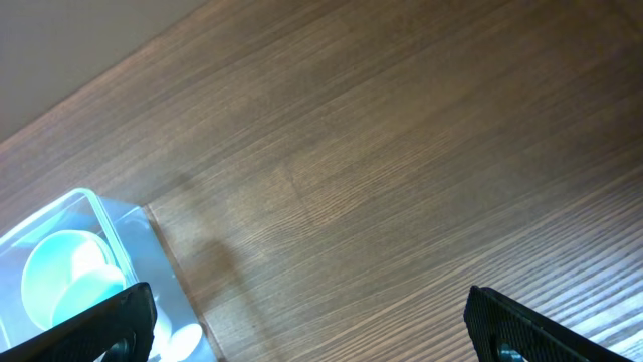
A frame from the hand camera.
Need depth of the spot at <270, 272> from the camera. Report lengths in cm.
41.2 cm.
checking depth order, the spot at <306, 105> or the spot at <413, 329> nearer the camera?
The spot at <413, 329>.
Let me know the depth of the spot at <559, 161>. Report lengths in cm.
37.8 cm.
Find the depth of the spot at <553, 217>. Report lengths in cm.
36.9 cm.
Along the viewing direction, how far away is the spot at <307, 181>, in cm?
42.5 cm.
